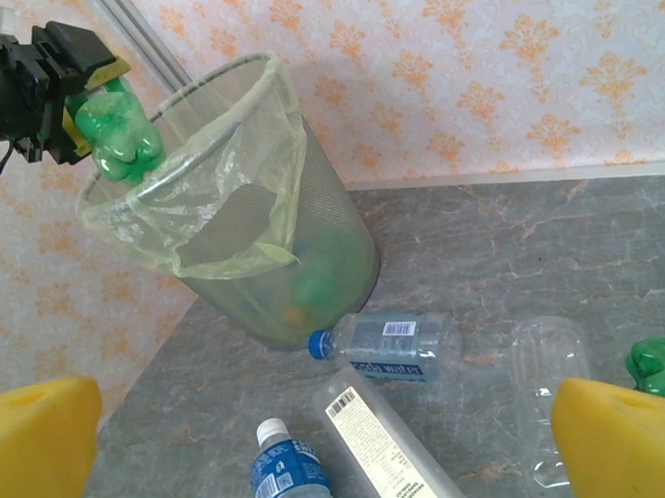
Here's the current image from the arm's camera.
If they were matching objects, which would take up fewer pixels in this wrist-camera shot, the blue-labelled bottle at (386, 346) or the green bottle at (657, 363)? Format: JSON
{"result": "the blue-labelled bottle"}

For the green bottle at (657, 363) and the blue-labelled bottle at (386, 346) to be equally far from the camera by moving only the green bottle at (657, 363), should the green bottle at (657, 363) go toward the camera or away from the camera? Format: JSON
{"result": "away from the camera"}

Which direction, left or right from the camera's perspective, does the blue-labelled bottle at (386, 346) travel if someone pushes it directly toward the green bottle at (657, 363)? Format: JSON
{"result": "right"}

If the image is cropped to the columns between its left edge and the blue-labelled bottle at (386, 346)'s center, is the green bottle at (657, 363)'s center inside the crop? Format: JSON
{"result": "no"}

